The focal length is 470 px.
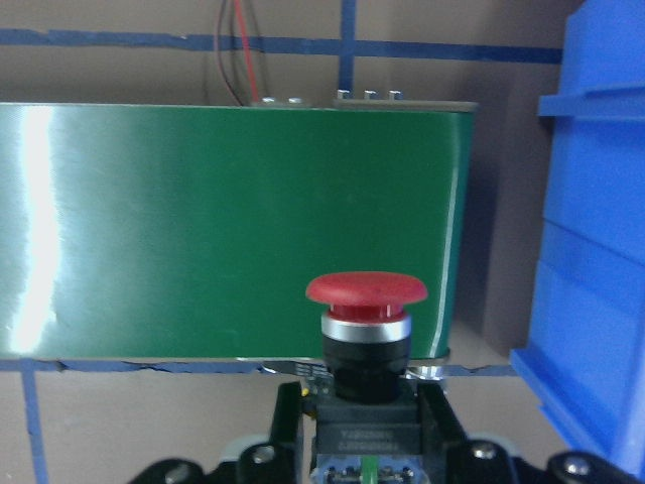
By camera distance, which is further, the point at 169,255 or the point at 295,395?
the point at 169,255

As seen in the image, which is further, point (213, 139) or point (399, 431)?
point (213, 139)

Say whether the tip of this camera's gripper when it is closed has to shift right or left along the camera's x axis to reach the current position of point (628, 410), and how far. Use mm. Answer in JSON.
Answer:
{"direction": "right", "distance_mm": 141}

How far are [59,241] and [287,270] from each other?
0.13 m

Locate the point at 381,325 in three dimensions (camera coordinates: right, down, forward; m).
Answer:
(0.018, 0.026, 0.147)

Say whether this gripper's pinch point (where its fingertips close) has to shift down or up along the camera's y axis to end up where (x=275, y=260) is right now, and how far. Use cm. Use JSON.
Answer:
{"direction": "up", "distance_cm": 4.8}

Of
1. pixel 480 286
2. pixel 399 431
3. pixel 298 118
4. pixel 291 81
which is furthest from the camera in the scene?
pixel 480 286

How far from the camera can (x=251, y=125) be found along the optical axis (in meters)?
0.25

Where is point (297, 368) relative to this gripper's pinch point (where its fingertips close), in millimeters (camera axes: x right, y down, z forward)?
(-29, 26, 152)

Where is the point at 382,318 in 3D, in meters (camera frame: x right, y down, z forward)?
(0.019, 0.024, 0.151)

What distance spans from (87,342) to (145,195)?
9.8 cm

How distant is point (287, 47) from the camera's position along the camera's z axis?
0.31 metres

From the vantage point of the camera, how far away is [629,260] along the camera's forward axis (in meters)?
0.24

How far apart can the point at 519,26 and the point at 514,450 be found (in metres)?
0.34

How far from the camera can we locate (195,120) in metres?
0.25

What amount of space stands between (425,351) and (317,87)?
187 millimetres

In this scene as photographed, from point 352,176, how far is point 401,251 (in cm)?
5.3

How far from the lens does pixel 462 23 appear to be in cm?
30.9

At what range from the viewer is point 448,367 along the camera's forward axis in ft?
1.24

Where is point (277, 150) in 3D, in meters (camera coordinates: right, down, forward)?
(-0.025, -0.051, 0.257)

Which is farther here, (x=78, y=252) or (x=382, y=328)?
(x=78, y=252)

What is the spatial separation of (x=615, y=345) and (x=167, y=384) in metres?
0.31

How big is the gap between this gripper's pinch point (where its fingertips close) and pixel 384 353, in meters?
0.03

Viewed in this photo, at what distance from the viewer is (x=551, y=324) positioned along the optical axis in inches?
12.94

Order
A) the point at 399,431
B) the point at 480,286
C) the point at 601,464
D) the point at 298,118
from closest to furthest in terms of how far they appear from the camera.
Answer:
1. the point at 601,464
2. the point at 399,431
3. the point at 298,118
4. the point at 480,286

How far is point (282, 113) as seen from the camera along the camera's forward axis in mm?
252

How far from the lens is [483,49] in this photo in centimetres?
31.4
